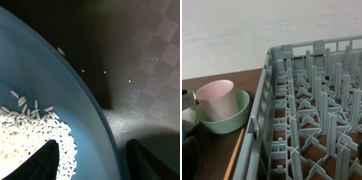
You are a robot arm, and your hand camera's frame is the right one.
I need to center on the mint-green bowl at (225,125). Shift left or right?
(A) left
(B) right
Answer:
(A)
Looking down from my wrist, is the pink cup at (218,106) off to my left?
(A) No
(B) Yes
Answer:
(B)
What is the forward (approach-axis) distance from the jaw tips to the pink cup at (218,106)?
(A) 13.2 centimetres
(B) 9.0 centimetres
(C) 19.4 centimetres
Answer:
(C)
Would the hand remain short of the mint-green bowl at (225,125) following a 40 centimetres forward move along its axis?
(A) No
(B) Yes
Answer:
(A)
